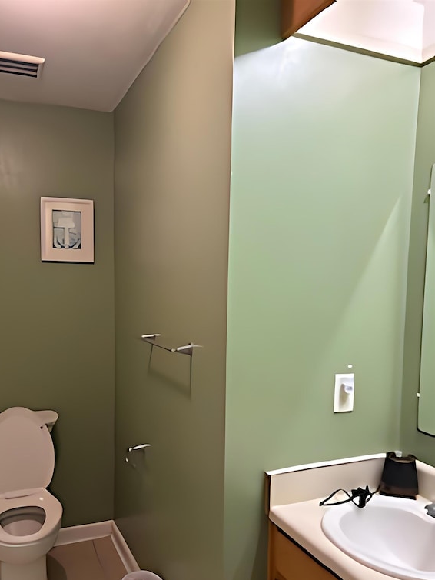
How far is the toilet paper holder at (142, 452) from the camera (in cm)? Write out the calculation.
Edges: (149, 443), (132, 468)
Real span ≈ 13.7 cm
Apparent span = √((149 − 132)² + (468 − 443)²) = 30 px
Focal length ≈ 530 px
Depth = focal length × real span / apparent span = 530 × 13.7 / 30 = 242.0 cm
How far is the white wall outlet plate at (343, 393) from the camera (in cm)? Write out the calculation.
Edges: (344, 373), (343, 412)
Real span ≈ 13.1 cm
Apparent span = √((344 − 343)² + (412 − 373)²) = 39 px
Depth = focal length × real span / apparent span = 530 × 13.1 / 39 = 178.0 cm
